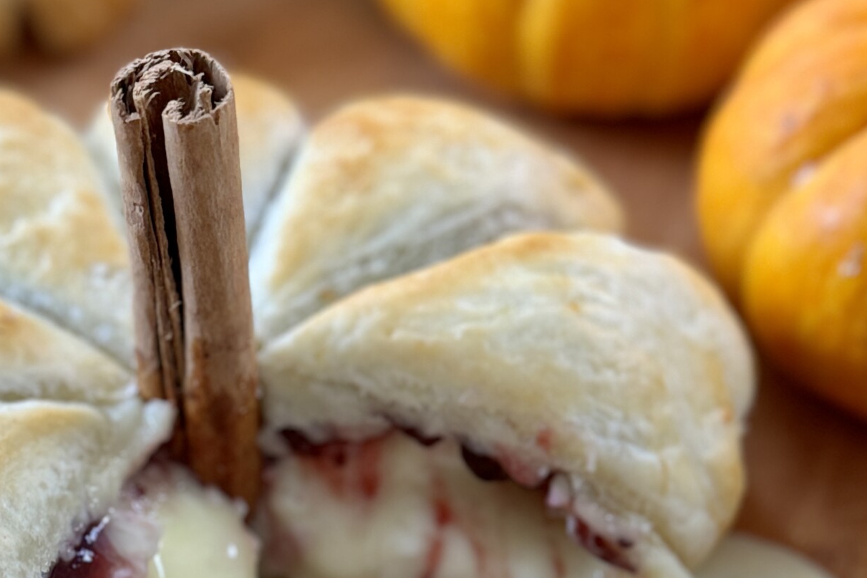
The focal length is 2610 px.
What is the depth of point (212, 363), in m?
0.308
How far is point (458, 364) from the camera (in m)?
0.311
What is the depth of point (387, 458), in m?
0.325
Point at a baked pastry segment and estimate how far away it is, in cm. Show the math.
Location: (543, 379)
Edge pixels: (265, 346), (741, 423)
Span in the image = √((741 − 265)² + (423 − 346)²) = 482 px
Real span ≈ 5.8 cm
Depth = focal length × real span ÷ span in the image = 2610 × 5.8 ÷ 482 = 31.4 cm
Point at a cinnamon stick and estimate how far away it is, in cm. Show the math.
Location: (190, 260)
Edge pixels: (164, 54), (230, 495)
Span in the image = √((230 − 164)² + (495 − 54)²) = 446 px
Real span ≈ 5.1 cm
Depth = focal length × real span ÷ span in the image = 2610 × 5.1 ÷ 446 = 29.8 cm
